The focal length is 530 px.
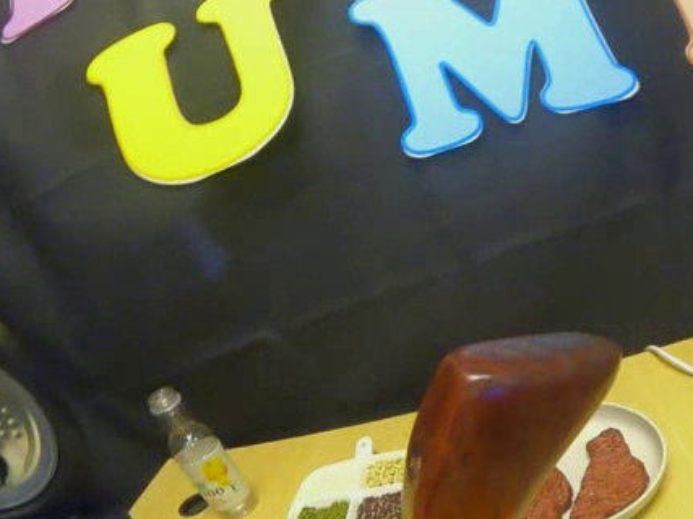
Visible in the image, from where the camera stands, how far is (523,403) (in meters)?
0.08

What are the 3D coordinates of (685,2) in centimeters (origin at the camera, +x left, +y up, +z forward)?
(-49.3, 49.1, 60.1)

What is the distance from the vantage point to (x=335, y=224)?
749 millimetres

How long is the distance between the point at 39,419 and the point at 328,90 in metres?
0.59

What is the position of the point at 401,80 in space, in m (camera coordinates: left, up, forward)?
(-0.067, 0.291, 0.703)

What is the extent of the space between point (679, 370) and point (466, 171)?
41.8 cm

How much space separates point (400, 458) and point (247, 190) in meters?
0.47

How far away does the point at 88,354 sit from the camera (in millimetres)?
813

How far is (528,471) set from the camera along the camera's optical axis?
0.261ft

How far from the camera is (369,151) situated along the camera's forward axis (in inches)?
28.59

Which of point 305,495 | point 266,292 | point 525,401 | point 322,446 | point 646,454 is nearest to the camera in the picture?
point 525,401

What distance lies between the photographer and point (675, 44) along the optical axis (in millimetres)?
621

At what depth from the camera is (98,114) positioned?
0.75 meters

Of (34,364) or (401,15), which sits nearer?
(401,15)

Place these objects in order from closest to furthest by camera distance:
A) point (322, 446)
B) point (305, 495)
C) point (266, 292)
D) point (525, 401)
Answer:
point (525, 401) → point (305, 495) → point (322, 446) → point (266, 292)

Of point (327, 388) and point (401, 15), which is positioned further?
point (327, 388)

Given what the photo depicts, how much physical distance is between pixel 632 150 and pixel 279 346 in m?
0.63

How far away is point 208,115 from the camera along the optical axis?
74.3 centimetres

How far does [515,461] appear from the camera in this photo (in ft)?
0.26

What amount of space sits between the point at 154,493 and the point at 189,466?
0.25 m

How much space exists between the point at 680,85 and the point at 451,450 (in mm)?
806

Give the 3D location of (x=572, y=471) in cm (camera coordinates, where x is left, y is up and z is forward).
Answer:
(-20.8, -22.7, 42.2)
